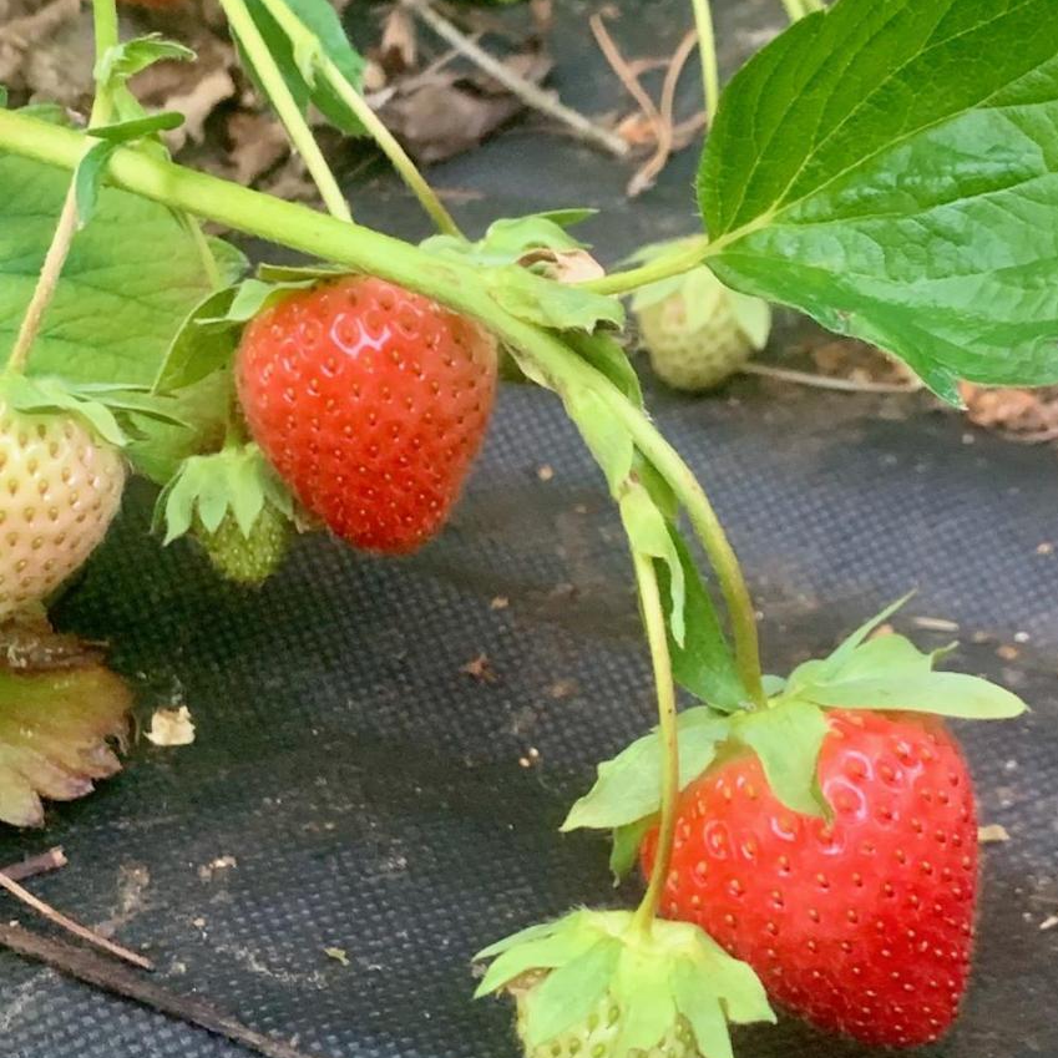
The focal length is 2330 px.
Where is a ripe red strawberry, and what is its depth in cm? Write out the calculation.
Position in the image: (839, 879)
Edge pixels: (708, 770), (963, 981)
Size in pixels = √((963 - 708)² + (981 - 770)²) = 331 px
Actual size ≈ 3.2 cm
Distance = focal length · actual size / size in pixels = 2330 · 3.2 / 331 = 22.5 cm
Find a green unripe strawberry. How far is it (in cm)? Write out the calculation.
Position in the image: (621, 1017)
Edge pixels: (477, 992), (774, 1021)
Size in pixels = √((774 - 477)² + (1021 - 992)²) = 298 px
Actual size ≈ 2.7 cm
Distance = focal length · actual size / size in pixels = 2330 · 2.7 / 298 = 21.1 cm
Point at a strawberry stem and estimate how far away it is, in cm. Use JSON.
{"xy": [233, 13], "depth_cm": 24.7}
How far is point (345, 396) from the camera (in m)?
0.242
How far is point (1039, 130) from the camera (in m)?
0.216
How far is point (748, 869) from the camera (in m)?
0.221
